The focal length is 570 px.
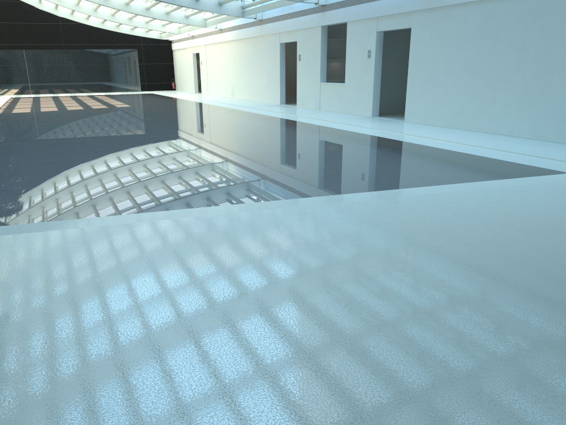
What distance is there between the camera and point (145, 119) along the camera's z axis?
1889 cm

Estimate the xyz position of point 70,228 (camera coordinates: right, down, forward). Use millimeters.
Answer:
(-2053, 154, 5577)

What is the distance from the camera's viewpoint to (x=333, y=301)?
3.65 m

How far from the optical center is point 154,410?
7.88 ft

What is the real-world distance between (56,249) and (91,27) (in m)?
39.3

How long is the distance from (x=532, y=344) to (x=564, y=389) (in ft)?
1.55

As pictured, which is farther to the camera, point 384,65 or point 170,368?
point 384,65

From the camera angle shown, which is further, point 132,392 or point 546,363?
point 546,363

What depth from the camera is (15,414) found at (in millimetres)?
2368

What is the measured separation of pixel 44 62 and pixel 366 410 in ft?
134

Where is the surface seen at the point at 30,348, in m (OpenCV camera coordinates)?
(-1.37, 0.72, 3.01)

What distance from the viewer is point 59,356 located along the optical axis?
2908 millimetres

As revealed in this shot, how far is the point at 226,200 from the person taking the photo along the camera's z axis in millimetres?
6900

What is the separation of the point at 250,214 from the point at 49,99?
3091 centimetres

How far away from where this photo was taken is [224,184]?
7882 millimetres

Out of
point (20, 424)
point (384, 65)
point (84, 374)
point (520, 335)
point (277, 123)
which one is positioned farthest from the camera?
point (384, 65)

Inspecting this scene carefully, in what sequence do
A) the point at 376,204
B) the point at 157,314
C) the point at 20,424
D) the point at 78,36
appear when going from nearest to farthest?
the point at 20,424, the point at 157,314, the point at 376,204, the point at 78,36

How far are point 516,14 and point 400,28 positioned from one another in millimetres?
4237

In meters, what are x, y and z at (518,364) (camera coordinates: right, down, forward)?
(1.18, 0.75, 2.81)

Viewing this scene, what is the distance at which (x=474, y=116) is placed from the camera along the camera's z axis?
44.6 feet

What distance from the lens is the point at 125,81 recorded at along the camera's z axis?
1603 inches

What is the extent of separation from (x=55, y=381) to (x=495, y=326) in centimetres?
240

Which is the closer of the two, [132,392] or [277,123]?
[132,392]
